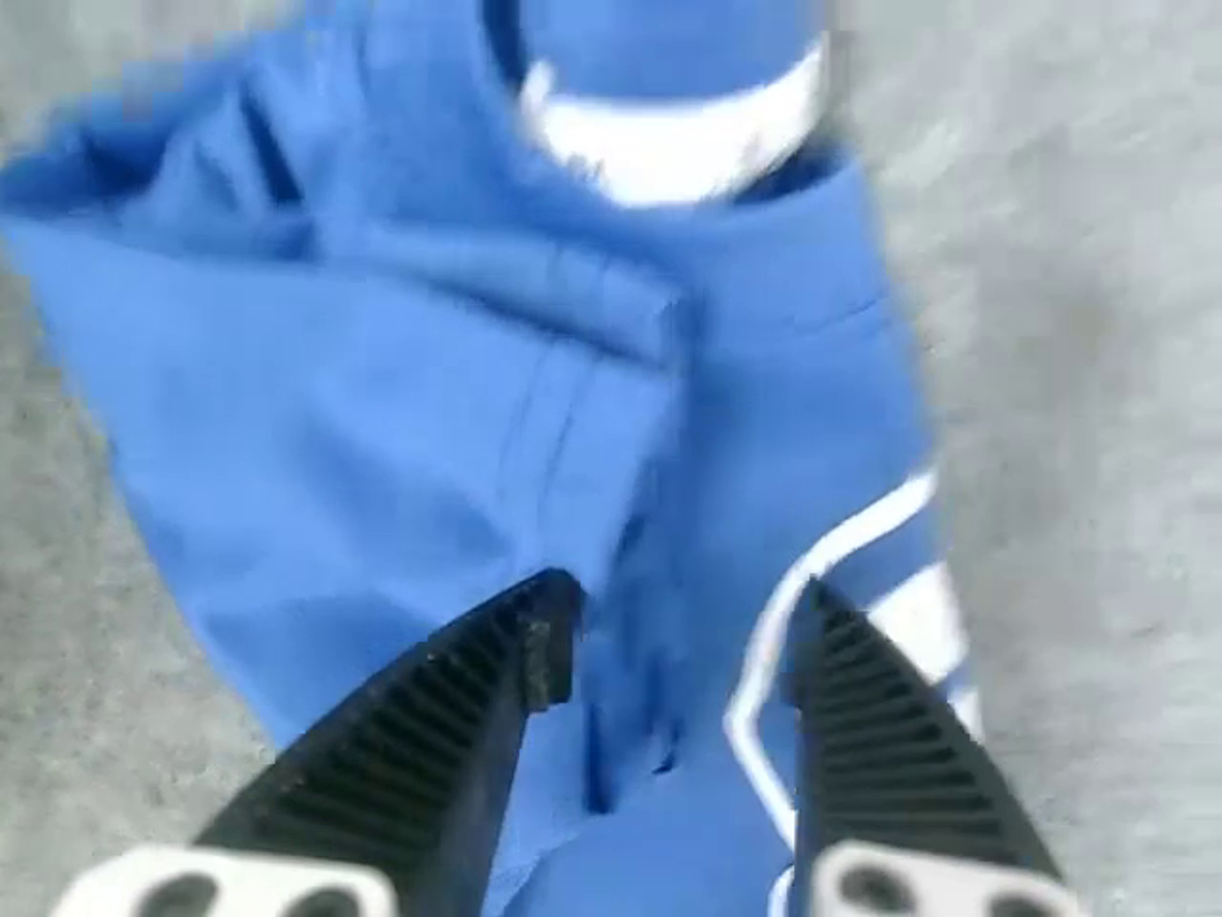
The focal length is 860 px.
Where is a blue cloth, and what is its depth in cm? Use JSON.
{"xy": [384, 423], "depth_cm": 13.0}
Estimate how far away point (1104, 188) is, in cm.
14.5
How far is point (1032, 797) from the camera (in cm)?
18.5
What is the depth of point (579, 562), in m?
0.134
